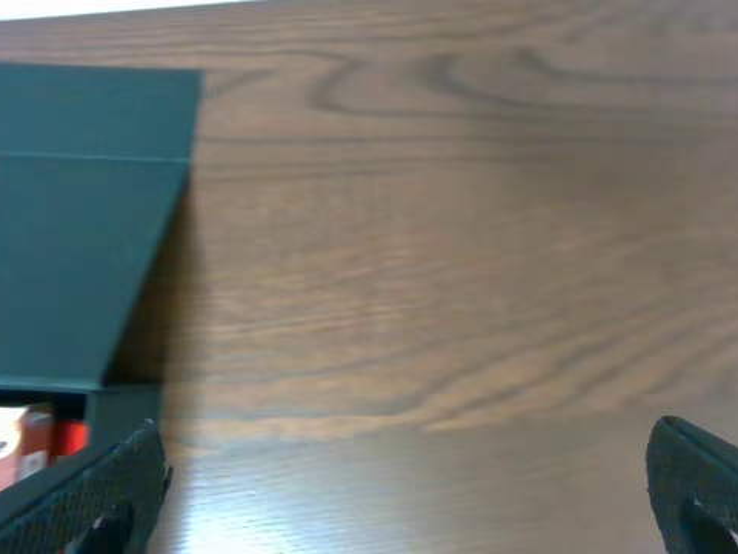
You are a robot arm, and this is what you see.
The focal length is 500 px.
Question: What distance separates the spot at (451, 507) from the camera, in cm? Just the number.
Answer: 33.6

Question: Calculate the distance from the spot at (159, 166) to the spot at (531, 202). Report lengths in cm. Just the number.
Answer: 28.1

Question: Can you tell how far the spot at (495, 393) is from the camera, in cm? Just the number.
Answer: 34.8

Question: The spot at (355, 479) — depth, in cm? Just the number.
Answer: 34.3

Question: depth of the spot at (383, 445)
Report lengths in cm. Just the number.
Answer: 34.5

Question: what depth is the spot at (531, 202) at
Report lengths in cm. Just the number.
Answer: 37.0

